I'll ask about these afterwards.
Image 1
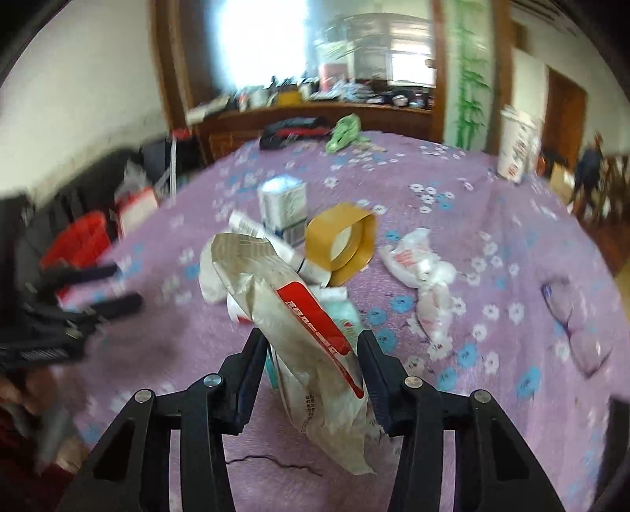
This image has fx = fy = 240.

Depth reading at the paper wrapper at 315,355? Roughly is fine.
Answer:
about 9 centimetres
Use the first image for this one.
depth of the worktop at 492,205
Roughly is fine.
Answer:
about 32 centimetres
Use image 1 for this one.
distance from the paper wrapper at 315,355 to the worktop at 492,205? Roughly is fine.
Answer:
about 41 centimetres
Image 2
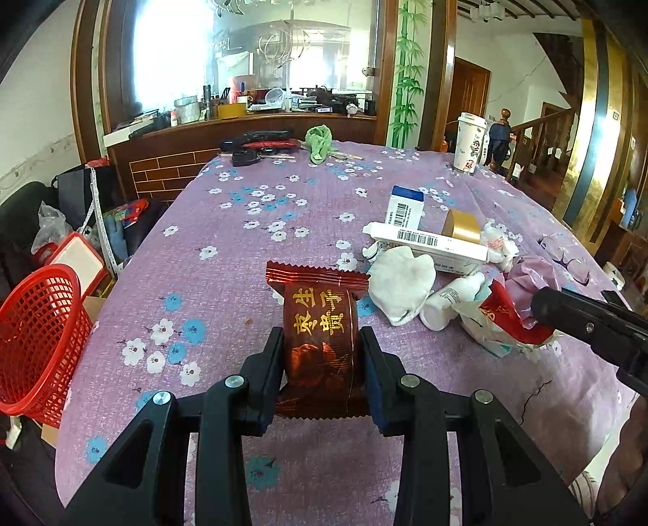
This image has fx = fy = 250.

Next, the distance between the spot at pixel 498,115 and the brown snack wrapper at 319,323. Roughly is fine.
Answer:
about 520 centimetres
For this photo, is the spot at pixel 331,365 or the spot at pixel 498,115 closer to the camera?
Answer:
the spot at pixel 331,365
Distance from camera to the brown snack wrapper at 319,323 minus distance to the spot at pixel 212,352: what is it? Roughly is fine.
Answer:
about -8 centimetres
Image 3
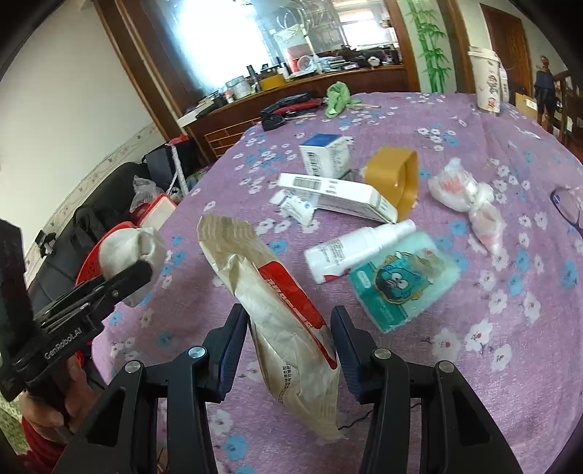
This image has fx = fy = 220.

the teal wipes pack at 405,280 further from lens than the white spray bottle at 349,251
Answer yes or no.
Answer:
no
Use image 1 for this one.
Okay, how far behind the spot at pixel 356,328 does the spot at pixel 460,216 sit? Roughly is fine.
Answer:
about 13 centimetres
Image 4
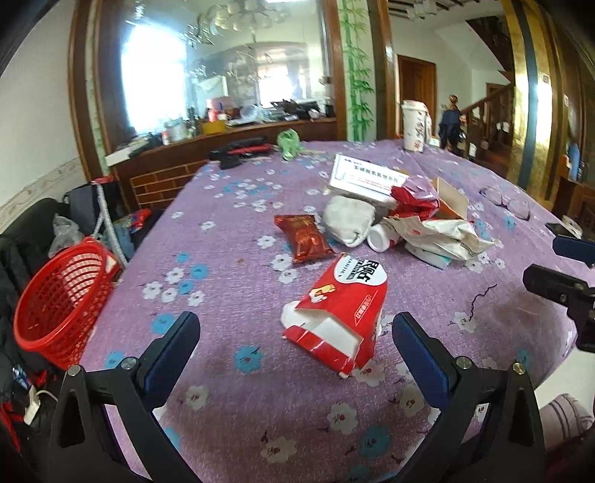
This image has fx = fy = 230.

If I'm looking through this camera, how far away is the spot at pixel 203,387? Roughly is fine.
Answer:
about 13 centimetres
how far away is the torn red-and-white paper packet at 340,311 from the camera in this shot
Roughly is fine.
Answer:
about 15 centimetres
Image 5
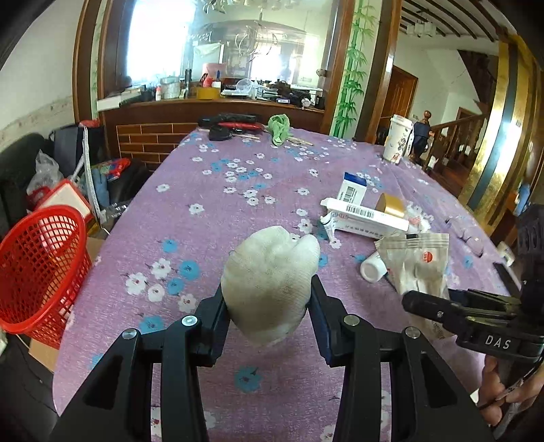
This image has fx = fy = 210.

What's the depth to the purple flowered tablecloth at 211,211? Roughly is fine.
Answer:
about 29 centimetres
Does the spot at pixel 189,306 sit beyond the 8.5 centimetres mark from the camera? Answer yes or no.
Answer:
yes
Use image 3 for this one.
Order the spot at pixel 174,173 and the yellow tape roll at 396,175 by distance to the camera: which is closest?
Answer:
the yellow tape roll at 396,175
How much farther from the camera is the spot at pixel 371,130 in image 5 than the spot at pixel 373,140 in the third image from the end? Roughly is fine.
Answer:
58 centimetres
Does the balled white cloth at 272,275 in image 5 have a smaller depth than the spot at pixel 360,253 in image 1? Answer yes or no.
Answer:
yes
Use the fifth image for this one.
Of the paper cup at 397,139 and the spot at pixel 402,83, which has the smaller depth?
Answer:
the paper cup at 397,139
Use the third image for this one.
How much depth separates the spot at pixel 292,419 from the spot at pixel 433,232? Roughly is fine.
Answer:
about 6 centimetres
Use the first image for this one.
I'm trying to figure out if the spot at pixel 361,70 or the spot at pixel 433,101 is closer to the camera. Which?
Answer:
the spot at pixel 433,101
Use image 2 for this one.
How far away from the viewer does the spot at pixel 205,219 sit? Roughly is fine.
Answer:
about 33 centimetres
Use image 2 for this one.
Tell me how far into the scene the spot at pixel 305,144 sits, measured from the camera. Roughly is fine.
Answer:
about 61 centimetres
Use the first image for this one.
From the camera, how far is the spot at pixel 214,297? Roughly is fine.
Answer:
about 21 centimetres
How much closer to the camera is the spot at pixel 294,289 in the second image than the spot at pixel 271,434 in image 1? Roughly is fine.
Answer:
3 centimetres
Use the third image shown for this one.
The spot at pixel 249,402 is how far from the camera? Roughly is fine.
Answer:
about 14 centimetres
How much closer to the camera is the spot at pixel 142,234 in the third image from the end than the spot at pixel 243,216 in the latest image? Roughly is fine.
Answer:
14 centimetres
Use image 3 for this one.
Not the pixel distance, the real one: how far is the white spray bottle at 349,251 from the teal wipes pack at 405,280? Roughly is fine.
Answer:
about 5 centimetres
